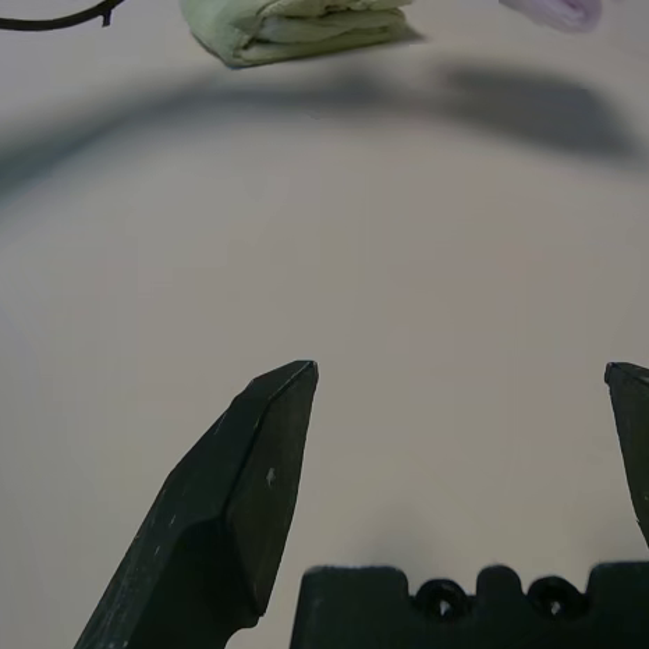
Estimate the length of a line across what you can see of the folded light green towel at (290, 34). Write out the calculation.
Real span: about 18.5 cm
Opposite edges: (192, 34), (403, 34)
Apparent span = 403 - 192 = 211 px
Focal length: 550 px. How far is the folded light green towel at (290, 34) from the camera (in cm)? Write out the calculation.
Distance from the camera = focal length * real span / apparent span = 550 * 18.5 / 211 = 48.2 cm
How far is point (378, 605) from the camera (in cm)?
6.2
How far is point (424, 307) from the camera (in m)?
0.25
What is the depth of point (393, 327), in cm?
23.9
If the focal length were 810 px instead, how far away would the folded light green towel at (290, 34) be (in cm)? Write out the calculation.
Distance from the camera = focal length * real span / apparent span = 810 * 18.5 / 211 = 71.0 cm
